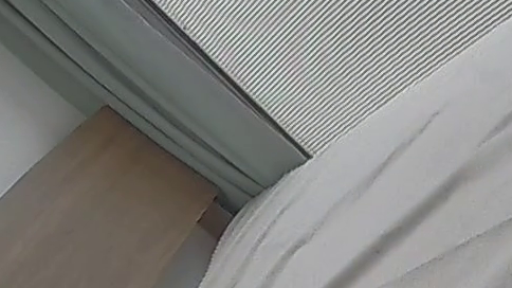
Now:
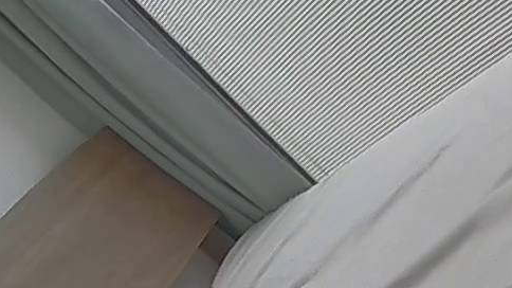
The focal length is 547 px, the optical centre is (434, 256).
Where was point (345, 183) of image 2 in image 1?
[340, 154]
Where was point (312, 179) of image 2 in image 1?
[308, 153]
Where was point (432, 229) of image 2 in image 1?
[422, 185]
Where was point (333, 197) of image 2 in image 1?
[329, 167]
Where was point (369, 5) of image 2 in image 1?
out of view
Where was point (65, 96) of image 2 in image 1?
[65, 76]
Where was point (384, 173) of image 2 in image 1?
[378, 141]
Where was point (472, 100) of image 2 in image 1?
[462, 69]
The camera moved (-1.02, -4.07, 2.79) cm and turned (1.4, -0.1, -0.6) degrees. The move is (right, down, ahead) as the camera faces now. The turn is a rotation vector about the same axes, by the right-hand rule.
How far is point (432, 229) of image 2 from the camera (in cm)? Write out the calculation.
Same point in image 1: (422, 185)
Lens distortion: small
Corrected for the turn = (422, 185) rotated by (-1.4, 0.1, 0.6) degrees = (424, 198)
Parallax in y = 198 - 229 = -31 px
Pixels from centre = 198 - 256 = -58 px
Depth = (focal length · move down - pixels from centre · move ahead) / parallax = (547 · (-4.07) - (-58) · 2.79) / (-31) = (-2226.29 - (-161.82)) / (-31) = -2064.47 / (-31) = 66.6 cm
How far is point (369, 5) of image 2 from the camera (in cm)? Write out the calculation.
Same point in image 1: out of view, so can't triangulate
Depth by eye ≈ 113.6 cm
